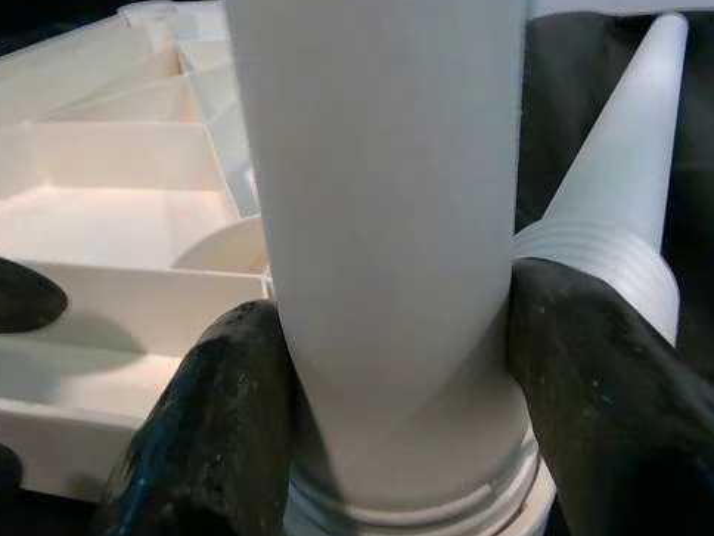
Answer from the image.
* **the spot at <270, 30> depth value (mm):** 64
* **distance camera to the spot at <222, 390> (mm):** 69
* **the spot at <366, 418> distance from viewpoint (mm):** 88
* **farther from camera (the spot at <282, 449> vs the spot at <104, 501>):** spot at <282, 449>
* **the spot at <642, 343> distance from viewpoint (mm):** 68
